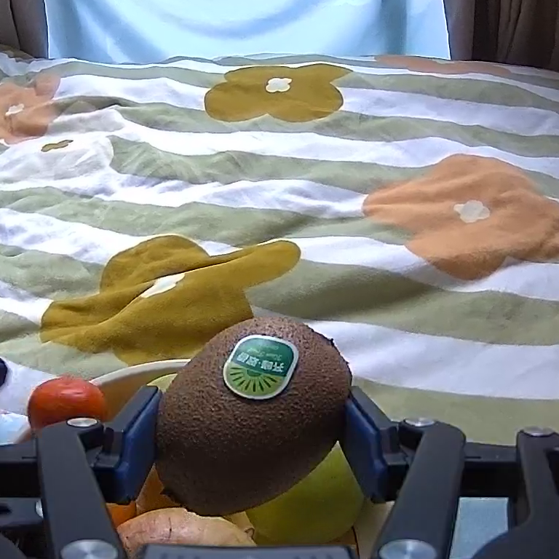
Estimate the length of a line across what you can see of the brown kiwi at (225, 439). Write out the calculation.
Physical size ≈ 5.7 cm
Edges: (167, 494), (331, 339)
Size in the image = √((331 - 167)² + (494 - 339)²) = 226 px
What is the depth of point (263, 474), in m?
0.12
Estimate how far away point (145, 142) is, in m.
0.89
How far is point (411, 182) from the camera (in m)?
0.74
